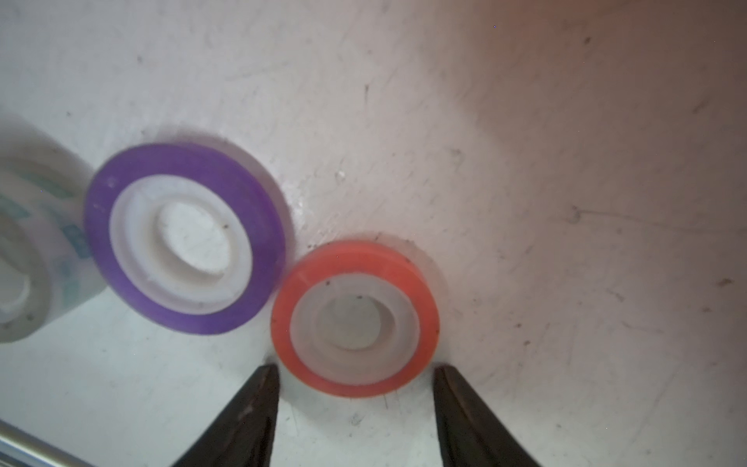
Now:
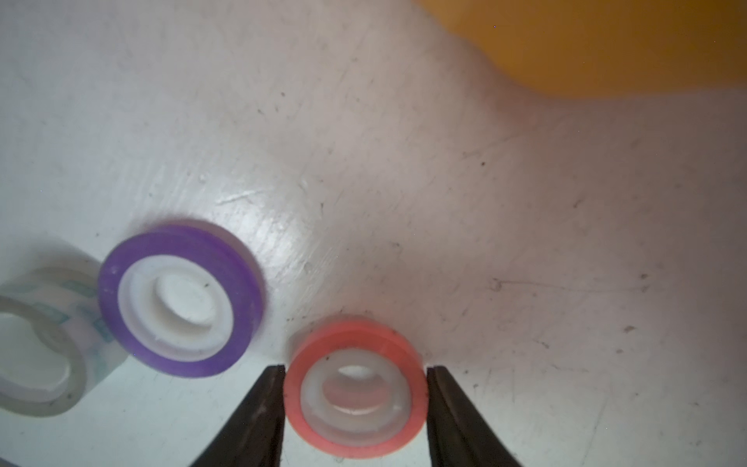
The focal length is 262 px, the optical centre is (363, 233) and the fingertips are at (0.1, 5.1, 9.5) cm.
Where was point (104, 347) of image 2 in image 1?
[77, 263]
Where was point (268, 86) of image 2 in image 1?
out of view
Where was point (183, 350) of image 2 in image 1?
[180, 298]
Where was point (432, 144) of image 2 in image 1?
[523, 6]
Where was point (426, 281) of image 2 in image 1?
[488, 205]
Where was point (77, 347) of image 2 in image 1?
[38, 253]
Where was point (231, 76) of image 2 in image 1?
out of view
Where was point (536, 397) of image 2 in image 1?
[595, 360]
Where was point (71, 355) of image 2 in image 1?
[31, 263]
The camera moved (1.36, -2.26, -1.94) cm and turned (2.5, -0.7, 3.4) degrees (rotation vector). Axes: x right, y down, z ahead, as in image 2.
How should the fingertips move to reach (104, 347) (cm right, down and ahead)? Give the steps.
In image 1: (77, 263)
Lens distortion: small, but non-square pixels can throw off triangulation
Depth ≈ 9.4 cm
Right of the camera ≈ -9.3 cm
Down from the camera ≈ 3.9 cm
From the fingertips = (right, down, depth) - fingertips = (-9.3, 3.9, 9.4) - (0.1, 5.1, 9.5) = (-9.4, -1.2, -0.1) cm
Would closing now pinch that exact spot? no
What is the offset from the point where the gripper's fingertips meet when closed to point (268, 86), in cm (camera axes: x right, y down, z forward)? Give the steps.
In image 1: out of view, so can't triangulate
Depth ≈ 7.7 cm
Right of the camera ≈ -2.8 cm
Down from the camera ≈ -4.0 cm
From the fingertips = (right, down, depth) - fingertips = (-2.8, -4.0, 7.7) - (0.1, 5.1, 9.5) = (-2.9, -9.1, -1.8) cm
Would closing now pinch that exact spot? no
